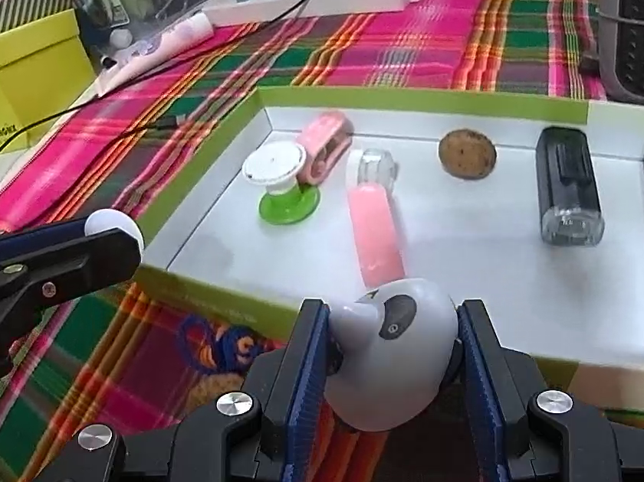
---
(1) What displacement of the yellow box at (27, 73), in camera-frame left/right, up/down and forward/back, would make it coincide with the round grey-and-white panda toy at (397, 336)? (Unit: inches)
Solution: right 15.2 inches, down 6.4 inches, back 10.8 inches
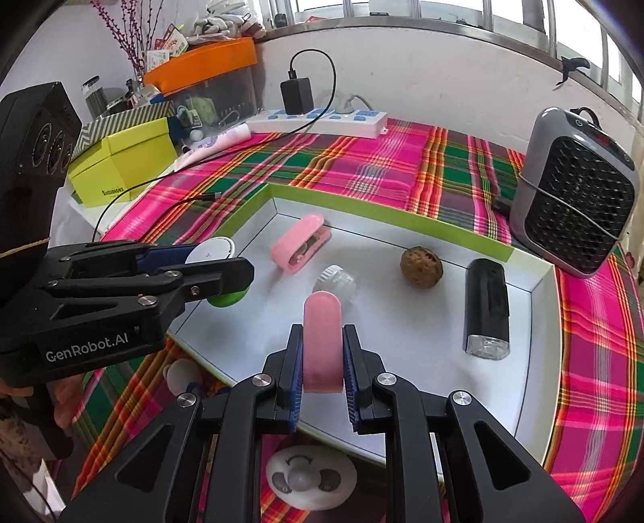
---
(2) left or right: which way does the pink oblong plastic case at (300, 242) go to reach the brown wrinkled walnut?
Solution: right
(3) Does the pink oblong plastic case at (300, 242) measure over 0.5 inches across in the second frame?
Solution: yes
